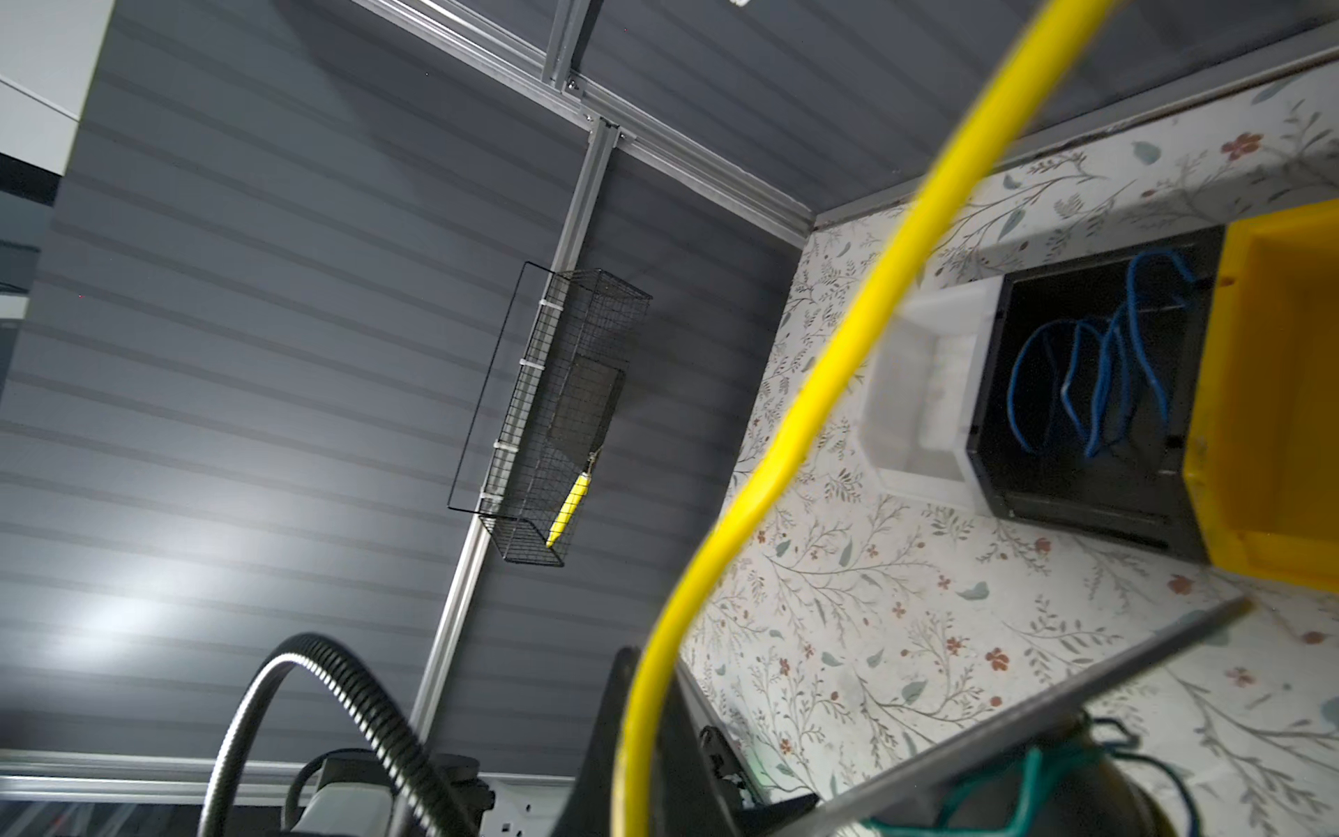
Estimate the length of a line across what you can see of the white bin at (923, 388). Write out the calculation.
Physical size ≈ 18.4 cm
Edges: (922, 500), (932, 291)
Size in the image = √((932 − 922)² + (500 − 291)²) = 209 px
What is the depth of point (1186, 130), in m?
0.361
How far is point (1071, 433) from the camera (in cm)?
37.2
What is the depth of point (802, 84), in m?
0.544
